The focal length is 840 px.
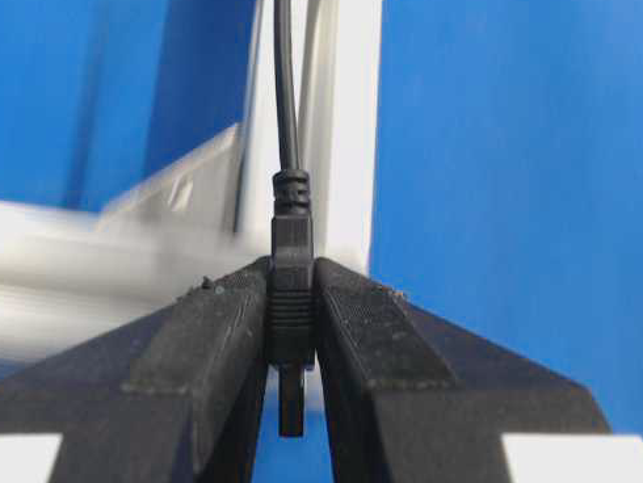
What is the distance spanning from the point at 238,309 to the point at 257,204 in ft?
0.20

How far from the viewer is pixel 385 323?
105 mm

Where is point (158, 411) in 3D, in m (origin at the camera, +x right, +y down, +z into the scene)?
(-0.014, 0.015, 0.073)

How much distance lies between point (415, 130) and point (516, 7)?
5.9 centimetres

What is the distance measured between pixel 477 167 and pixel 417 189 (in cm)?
1.9

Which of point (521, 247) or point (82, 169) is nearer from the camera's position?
point (82, 169)

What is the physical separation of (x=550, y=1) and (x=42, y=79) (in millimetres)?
155

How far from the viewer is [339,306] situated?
0.12 metres

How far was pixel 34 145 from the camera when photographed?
0.666ft

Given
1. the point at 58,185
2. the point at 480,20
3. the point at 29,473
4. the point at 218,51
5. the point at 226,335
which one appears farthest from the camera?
the point at 480,20

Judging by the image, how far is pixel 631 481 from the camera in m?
0.07

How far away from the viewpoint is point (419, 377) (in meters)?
0.08

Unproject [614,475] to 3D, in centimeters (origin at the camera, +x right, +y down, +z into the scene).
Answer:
(2.3, 1.8, 6.6)

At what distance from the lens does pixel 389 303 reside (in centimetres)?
11.7

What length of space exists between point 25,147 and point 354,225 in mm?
85

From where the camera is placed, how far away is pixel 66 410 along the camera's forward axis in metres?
0.07

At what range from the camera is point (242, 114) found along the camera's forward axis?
0.22m

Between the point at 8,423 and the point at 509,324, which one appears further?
the point at 509,324

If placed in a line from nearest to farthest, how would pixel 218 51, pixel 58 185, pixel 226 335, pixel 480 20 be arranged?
pixel 226 335 < pixel 58 185 < pixel 218 51 < pixel 480 20

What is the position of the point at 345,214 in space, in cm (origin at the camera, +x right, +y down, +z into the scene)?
(0.5, -0.6, 17.9)

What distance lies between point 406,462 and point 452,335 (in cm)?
3.3

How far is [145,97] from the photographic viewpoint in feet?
0.70

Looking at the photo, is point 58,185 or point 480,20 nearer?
point 58,185
